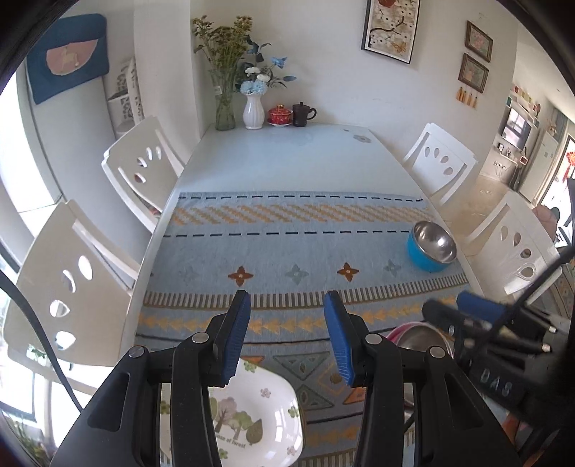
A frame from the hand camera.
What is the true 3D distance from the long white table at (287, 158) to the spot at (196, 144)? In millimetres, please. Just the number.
419
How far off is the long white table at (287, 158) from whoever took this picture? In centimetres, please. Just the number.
68.7
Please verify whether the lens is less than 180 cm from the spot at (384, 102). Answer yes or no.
Yes
